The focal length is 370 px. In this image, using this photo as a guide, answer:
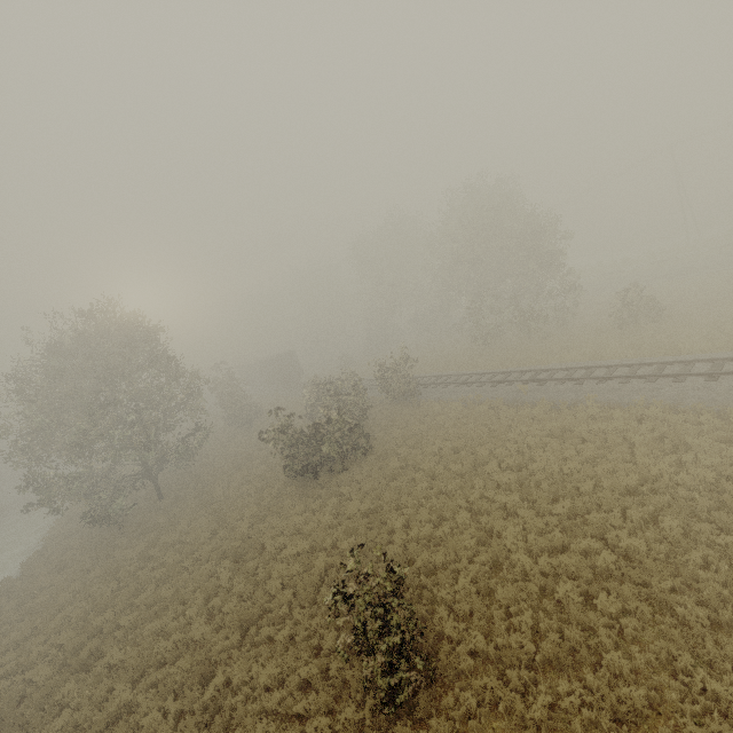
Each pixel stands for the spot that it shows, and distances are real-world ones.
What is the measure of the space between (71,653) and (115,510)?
950cm

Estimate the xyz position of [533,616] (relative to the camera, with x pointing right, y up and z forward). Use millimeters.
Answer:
(4170, -6263, 9172)

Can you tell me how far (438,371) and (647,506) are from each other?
23.5 metres

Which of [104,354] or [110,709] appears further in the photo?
[104,354]

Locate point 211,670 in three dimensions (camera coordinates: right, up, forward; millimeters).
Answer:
(-4602, -9016, 10867)

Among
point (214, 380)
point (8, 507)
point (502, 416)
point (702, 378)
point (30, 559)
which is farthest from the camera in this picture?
point (8, 507)

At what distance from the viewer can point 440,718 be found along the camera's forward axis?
7.79 meters

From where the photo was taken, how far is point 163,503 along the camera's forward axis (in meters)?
25.9

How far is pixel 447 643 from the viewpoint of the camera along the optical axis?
917cm

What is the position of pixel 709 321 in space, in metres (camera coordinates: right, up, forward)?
(20.02, 2.64, 21.39)

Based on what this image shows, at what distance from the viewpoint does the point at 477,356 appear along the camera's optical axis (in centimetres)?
3269

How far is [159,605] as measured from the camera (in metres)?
15.0

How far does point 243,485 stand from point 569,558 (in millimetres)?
20410

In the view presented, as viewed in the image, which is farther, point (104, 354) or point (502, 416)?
point (104, 354)

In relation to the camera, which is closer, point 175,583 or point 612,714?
point 612,714

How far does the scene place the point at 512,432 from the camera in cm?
1812

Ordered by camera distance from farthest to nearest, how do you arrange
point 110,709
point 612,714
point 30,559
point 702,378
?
point 30,559 > point 702,378 > point 110,709 > point 612,714

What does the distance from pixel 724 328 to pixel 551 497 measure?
16305mm

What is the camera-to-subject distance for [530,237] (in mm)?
27047
